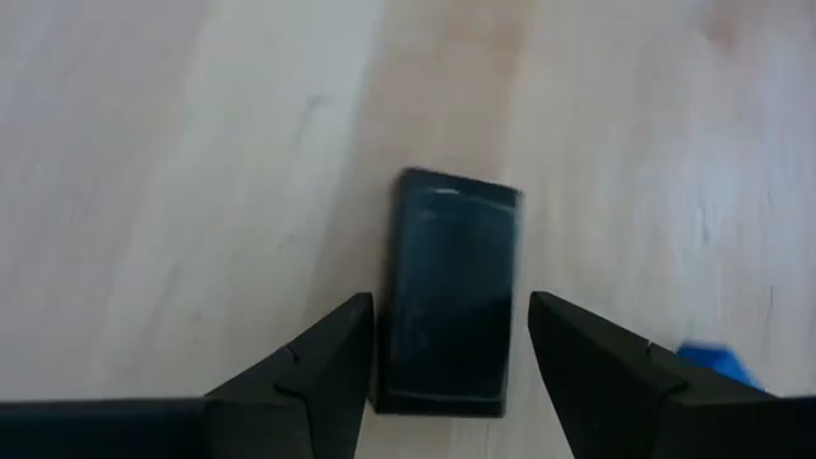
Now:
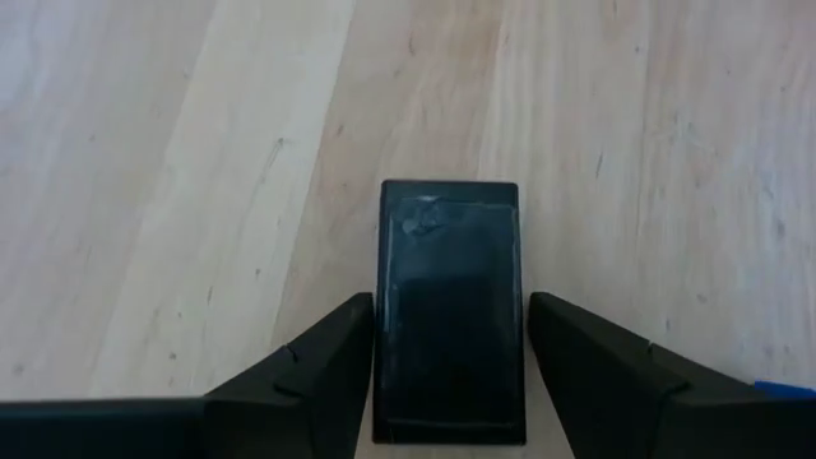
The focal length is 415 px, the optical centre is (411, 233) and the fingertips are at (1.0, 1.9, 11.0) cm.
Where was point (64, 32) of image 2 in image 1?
out of view
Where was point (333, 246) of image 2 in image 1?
[370, 214]
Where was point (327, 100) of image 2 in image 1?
[364, 68]
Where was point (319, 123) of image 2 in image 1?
[356, 89]
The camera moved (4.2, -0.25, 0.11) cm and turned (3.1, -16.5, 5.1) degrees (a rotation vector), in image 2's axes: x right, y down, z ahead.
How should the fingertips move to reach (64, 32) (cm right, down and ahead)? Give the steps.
Match in image 1: out of view, so can't triangulate
Depth by eye ≈ 13.0 cm
Right of the camera ≈ -11.0 cm
Down from the camera ≈ -6.4 cm
Offset = (right, down, depth) − fingertips = (-11.0, -6.4, 13.0) − (1.0, 1.9, 11.0) = (-12.0, -8.3, 2.0) cm
Between the fingers? no
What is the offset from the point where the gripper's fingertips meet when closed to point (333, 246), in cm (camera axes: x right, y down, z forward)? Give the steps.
Match in image 1: (370, 214)
Lens distortion: small
With the camera's turn undone = (370, 214) rotated by (-3.1, 16.5, -5.1) degrees = (490, 235)
Parallax in x = 490 − 333 = 157 px
Pixels from centre = 490 − 411 = 79 px
Depth = (focal length × move right − pixels from centre × move ahead) ÷ parallax = (415 × 4.2 − 79 × 0.11) ÷ 157 = (1743 − 8.69) ÷ 157 = 1734.31 ÷ 157 = 11.0 cm
Right of the camera = (x − centre x) × depth ÷ focal length = (333 − 411) × 11.0 ÷ 415 = -2.1 cm
Down from the camera = (y − centre y) × depth ÷ focal length = (246 − 233) × 11.0 ÷ 415 = 0.3 cm
Offset = (right, down, depth) − fingertips = (-2.1, 0.3, 11.0) − (1.0, 1.9, 11.0) = (-3.1, -1.6, 0.0) cm
Between the fingers? maybe
